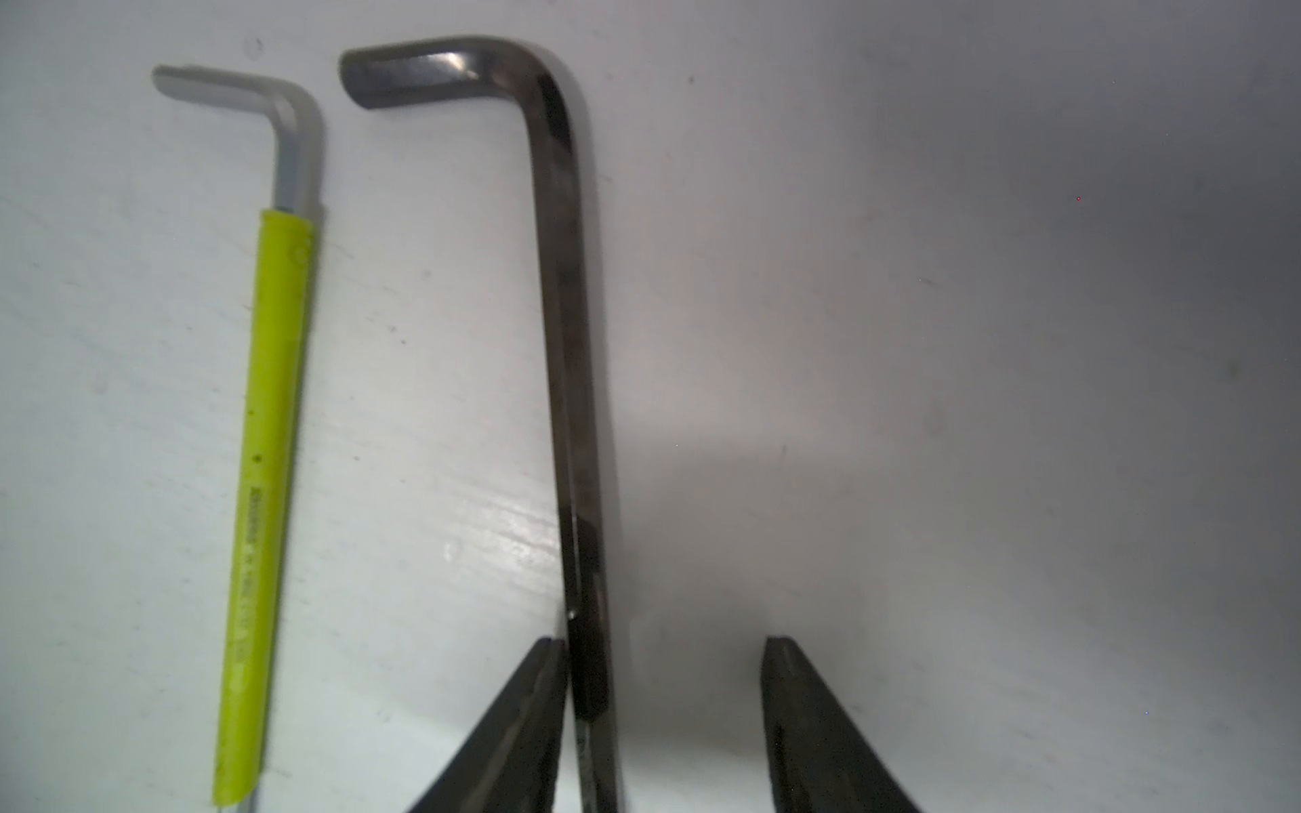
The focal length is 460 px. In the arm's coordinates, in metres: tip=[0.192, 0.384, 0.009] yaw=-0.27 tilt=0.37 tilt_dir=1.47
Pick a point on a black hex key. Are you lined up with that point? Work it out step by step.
Black hex key: pixel (563, 280)
Where the gripper would land: (654, 652)
Offset right in the image: about -0.018 m
Offset up in the image: about 0.073 m
Image right, in the arm's axes = (cos(yaw), sin(yaw)) = (cos(-0.27), sin(-0.27)) = (0.964, -0.267)
Image up, in the arm's axes = (-sin(yaw), cos(yaw)) = (0.267, 0.964)
Move = offset right * image right + offset up * image up = -0.018 * (0.964, -0.267) + 0.073 * (0.267, 0.964) = (0.002, 0.075) m
Target = tip + move = (0.192, 0.384) + (0.002, 0.075) = (0.194, 0.459) m
Length of the move = sqrt(0.002^2 + 0.075^2) = 0.075 m
Lined up (within 0.02 m)? 0.075 >= 0.02, so no
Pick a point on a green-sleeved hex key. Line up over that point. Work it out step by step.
Green-sleeved hex key: pixel (271, 459)
Where the gripper would land: (654, 652)
Offset right in the image: about -0.078 m
Offset up in the image: about 0.040 m
Image right, in the arm's axes = (cos(yaw), sin(yaw)) = (cos(-0.27), sin(-0.27)) = (0.964, -0.267)
Image up, in the arm's axes = (-sin(yaw), cos(yaw)) = (0.267, 0.964)
Move = offset right * image right + offset up * image up = -0.078 * (0.964, -0.267) + 0.040 * (0.267, 0.964) = (-0.065, 0.059) m
Target = tip + move = (0.192, 0.384) + (-0.065, 0.059) = (0.127, 0.443) m
Length of the move = sqrt((-0.065)^2 + 0.059^2) = 0.088 m
Lined up before the move (within 0.02 m)? 0.088 >= 0.02, so no
